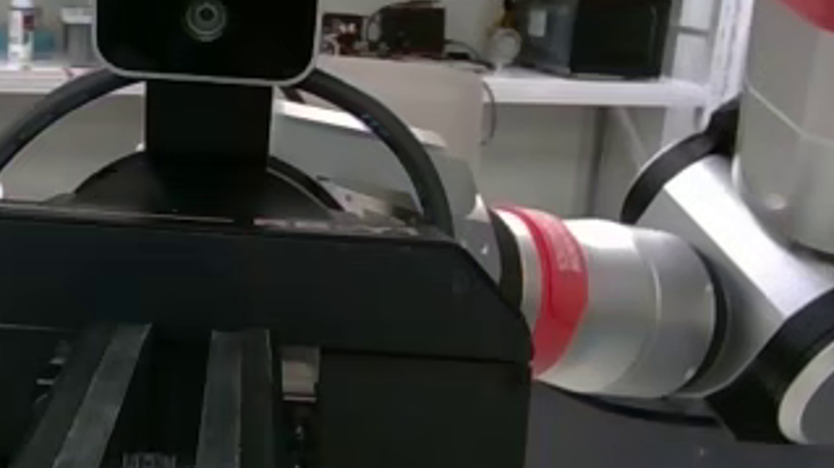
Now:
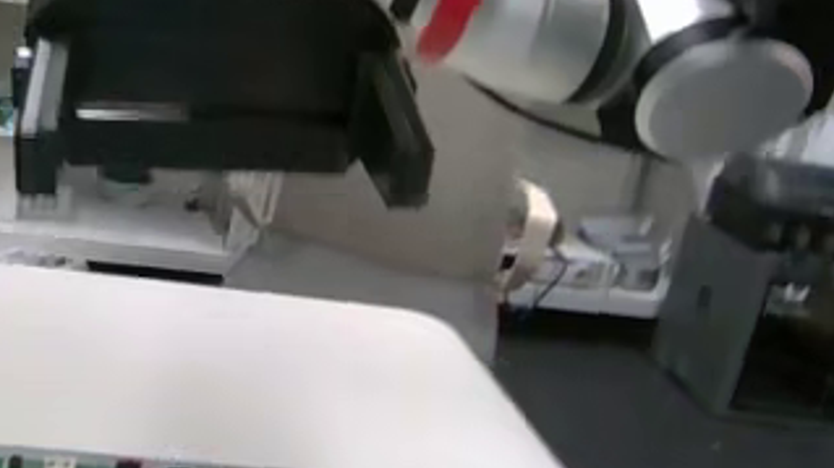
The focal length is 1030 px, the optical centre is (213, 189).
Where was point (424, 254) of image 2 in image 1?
hidden
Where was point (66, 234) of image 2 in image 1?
hidden
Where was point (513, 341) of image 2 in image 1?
hidden
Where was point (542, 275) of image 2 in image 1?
hidden
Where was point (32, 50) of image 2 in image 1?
moved
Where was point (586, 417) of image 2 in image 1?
[569, 443]
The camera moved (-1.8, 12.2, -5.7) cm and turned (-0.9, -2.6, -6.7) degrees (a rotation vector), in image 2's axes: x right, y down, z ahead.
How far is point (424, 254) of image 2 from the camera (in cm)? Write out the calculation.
Match in image 1: hidden, so can't triangulate
Depth: about 191.9 cm
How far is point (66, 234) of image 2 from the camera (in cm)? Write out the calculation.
Match in image 1: hidden, so can't triangulate
Depth: about 247.5 cm
